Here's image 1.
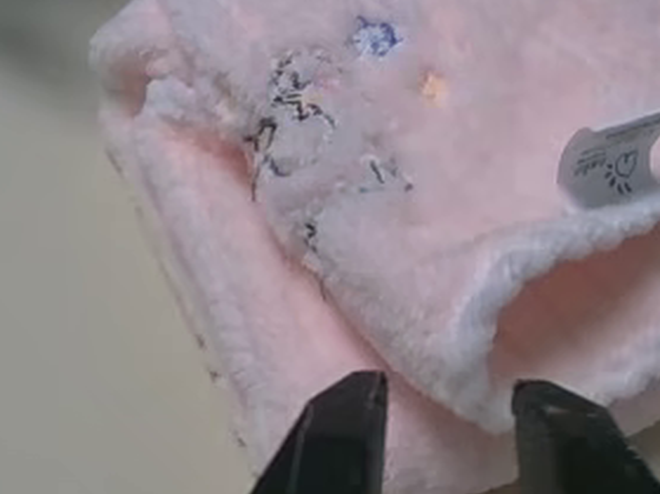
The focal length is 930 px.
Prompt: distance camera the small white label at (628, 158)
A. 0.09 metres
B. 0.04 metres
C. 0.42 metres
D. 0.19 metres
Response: D. 0.19 metres

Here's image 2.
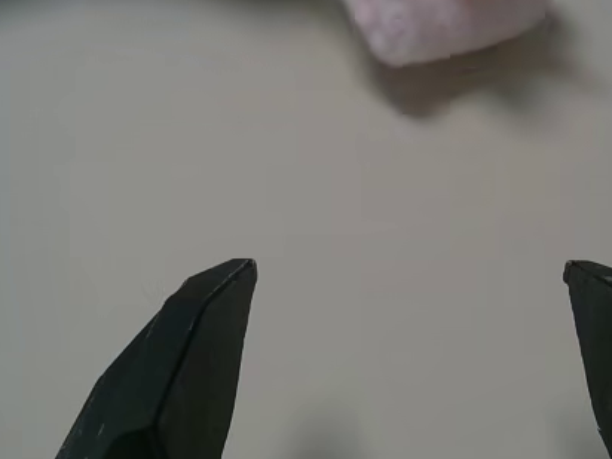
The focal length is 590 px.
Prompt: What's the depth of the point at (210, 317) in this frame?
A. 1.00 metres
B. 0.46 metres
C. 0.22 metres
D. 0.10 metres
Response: D. 0.10 metres

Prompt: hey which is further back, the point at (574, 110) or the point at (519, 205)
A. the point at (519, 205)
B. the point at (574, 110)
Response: B. the point at (574, 110)

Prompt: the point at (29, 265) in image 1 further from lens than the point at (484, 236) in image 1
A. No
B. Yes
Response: B. Yes

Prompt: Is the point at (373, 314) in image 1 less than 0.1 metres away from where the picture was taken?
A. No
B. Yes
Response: A. No

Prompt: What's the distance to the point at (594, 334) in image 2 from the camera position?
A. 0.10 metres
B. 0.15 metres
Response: A. 0.10 metres

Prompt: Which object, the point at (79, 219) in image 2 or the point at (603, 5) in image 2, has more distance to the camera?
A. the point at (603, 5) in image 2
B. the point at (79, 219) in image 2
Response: A. the point at (603, 5) in image 2

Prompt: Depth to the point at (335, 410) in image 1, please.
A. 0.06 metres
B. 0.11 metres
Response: B. 0.11 metres

